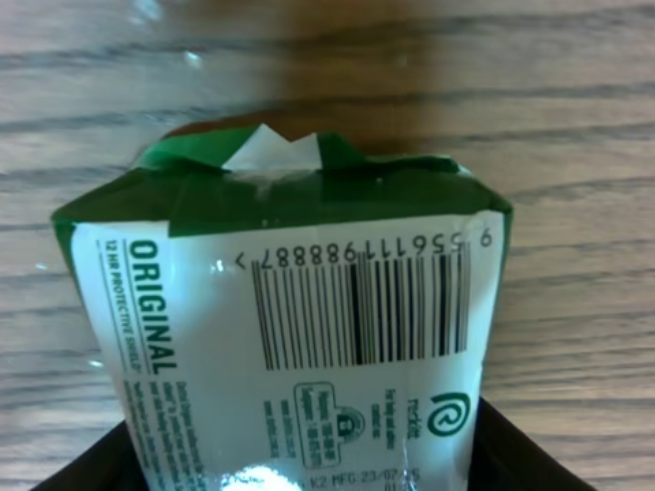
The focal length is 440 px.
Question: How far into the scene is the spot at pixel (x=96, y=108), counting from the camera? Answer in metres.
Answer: about 0.07 metres

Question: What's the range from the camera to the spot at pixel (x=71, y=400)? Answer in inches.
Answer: about 4 inches

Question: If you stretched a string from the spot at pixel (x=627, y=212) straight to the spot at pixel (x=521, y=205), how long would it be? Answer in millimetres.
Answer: about 22 millimetres

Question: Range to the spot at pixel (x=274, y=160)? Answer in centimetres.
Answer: about 7 centimetres

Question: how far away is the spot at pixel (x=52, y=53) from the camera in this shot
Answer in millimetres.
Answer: about 68 millimetres

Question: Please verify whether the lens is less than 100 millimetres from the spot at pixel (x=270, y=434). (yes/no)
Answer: yes

